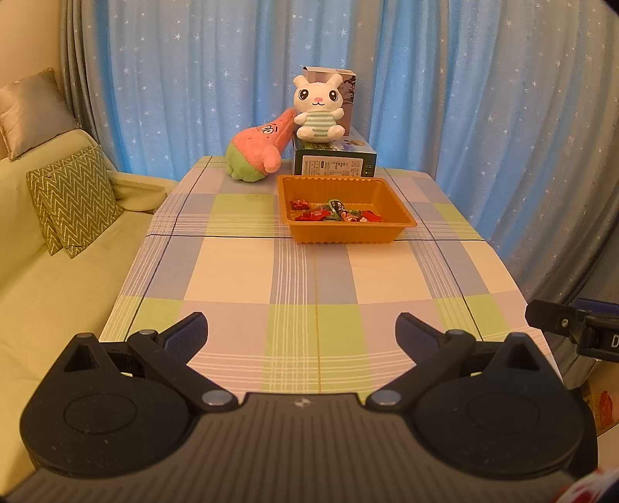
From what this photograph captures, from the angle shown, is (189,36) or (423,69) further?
(189,36)

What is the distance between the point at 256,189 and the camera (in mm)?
755

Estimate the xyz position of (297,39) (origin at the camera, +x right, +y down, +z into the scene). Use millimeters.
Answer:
(-15, -699, 800)

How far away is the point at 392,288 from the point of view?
20.15 inches

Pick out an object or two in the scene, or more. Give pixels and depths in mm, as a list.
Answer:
- orange tray (348,232): 563 mm

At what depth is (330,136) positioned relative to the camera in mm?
675

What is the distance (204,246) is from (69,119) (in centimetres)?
126.5

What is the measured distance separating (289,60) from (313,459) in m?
1.061

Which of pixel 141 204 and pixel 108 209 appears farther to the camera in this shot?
pixel 141 204

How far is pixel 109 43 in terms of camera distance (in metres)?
0.874

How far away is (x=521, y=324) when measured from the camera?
436 mm

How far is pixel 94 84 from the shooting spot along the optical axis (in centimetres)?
98.9

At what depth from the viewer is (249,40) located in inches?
32.48

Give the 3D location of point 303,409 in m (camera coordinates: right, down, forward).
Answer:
(0.000, 0.036, 0.057)

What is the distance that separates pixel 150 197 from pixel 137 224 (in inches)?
5.43

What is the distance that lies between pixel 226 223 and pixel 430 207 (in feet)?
1.805

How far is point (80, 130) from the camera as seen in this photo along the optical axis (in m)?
1.066

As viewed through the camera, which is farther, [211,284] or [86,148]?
[86,148]
